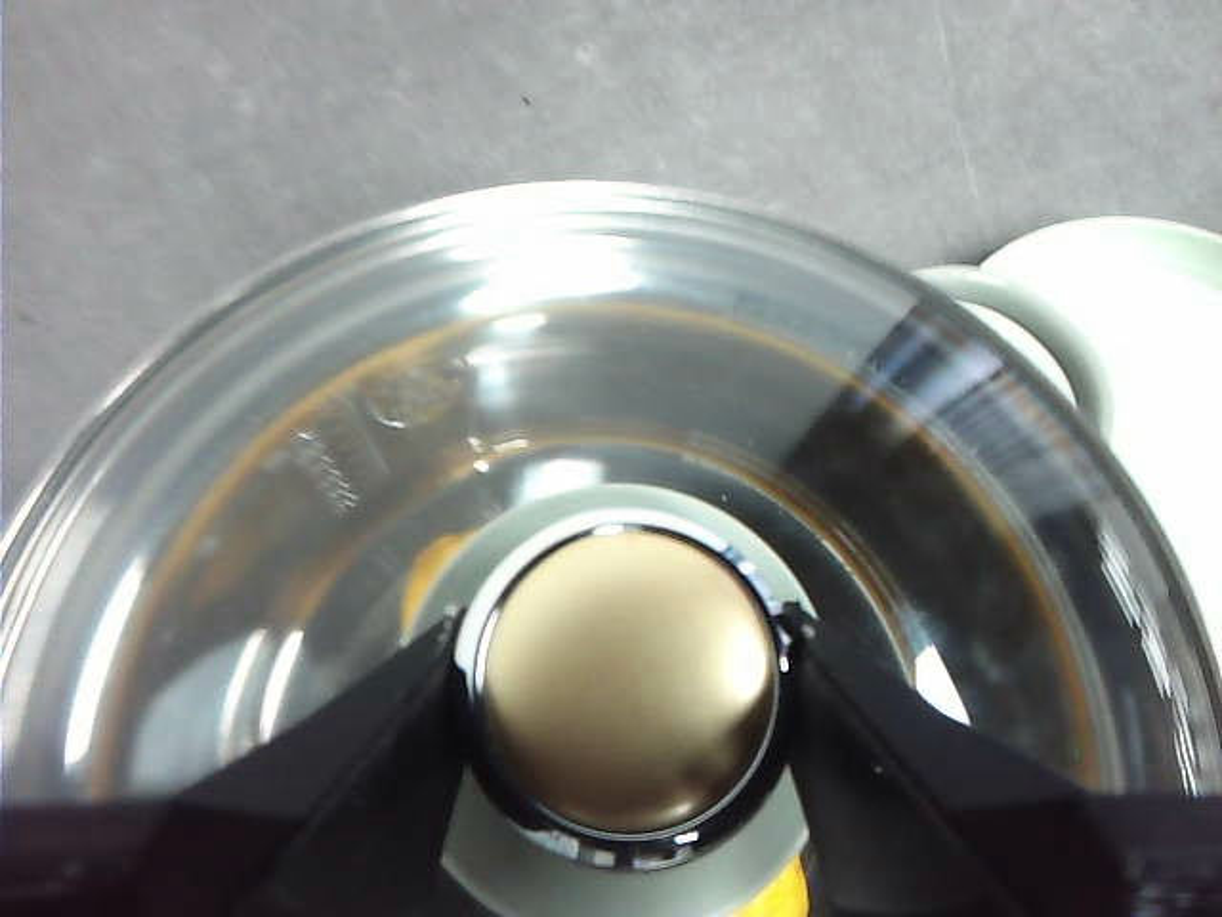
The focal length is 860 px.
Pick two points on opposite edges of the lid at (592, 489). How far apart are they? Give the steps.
Real size ≈ 24.2 cm
Opposite edges: (36, 493), (1132, 486)
Size in the image = √((1132 − 36)² + (493 − 486)²) = 1096 px
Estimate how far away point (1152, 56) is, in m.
0.441
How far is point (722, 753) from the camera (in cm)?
10.3
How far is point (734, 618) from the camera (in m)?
0.108
